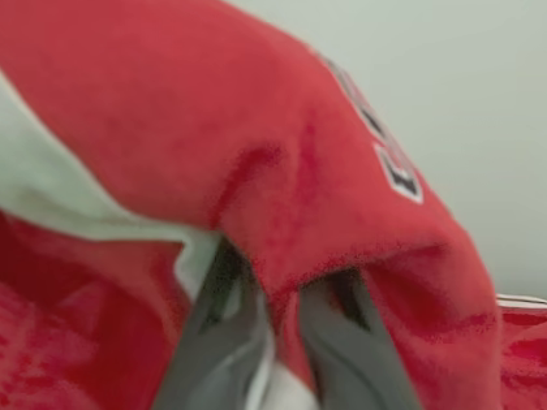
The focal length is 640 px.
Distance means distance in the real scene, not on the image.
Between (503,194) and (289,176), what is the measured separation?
1.10m

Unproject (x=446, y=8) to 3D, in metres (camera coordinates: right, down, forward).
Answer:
(0.229, -0.261, 0.834)

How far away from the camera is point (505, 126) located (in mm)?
1028

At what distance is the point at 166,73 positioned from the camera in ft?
0.29

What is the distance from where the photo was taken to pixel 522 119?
1.04 metres

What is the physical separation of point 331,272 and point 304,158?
0.02 meters

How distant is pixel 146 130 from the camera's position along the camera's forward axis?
0.293 feet

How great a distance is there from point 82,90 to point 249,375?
4.5 cm

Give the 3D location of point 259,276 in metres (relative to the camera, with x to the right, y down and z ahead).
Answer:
(-0.002, 0.010, 0.091)

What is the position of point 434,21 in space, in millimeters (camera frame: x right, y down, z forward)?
(213, -243, 832)

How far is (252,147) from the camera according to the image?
0.09 m

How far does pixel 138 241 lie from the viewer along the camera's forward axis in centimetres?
10.1

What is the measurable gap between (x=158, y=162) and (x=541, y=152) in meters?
1.15

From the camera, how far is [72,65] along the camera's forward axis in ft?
0.29

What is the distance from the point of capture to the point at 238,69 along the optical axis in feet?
0.30

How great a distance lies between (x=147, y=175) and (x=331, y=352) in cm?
3.5

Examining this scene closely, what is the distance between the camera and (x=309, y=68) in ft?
0.31
